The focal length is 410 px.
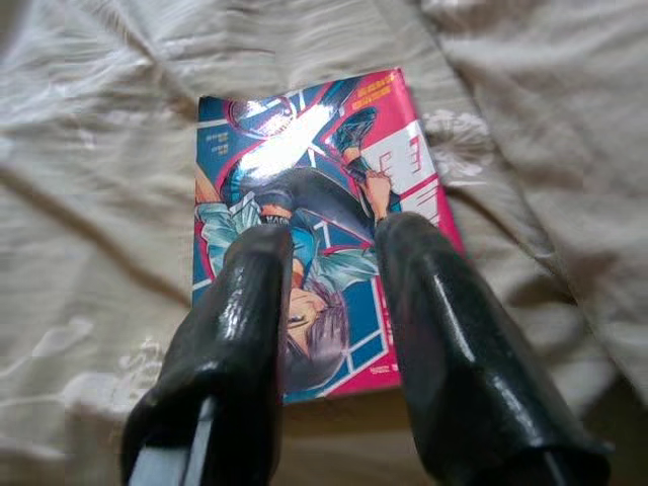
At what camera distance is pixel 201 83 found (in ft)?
1.041

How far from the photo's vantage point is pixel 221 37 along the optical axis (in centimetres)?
34.7

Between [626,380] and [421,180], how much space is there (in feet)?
0.448

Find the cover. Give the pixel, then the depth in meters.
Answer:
(303, 163), 0.256 meters

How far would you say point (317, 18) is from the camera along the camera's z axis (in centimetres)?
35.6

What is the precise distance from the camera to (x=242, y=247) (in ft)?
0.270

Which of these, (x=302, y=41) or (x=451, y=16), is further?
(x=302, y=41)

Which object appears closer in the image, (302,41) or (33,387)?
(33,387)

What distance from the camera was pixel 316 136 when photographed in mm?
265

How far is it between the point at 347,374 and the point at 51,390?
0.156 meters

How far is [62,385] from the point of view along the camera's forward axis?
0.697 ft

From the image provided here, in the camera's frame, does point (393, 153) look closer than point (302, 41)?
Yes

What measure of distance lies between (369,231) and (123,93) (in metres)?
0.234

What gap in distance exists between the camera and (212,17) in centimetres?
36.2

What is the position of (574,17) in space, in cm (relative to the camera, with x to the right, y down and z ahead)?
(11.8, -10.2, 18.5)

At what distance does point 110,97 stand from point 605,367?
14.40 inches

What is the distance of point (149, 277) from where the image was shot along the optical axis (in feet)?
0.789

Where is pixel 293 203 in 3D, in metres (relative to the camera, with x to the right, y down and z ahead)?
(-0.016, -0.021, 0.242)
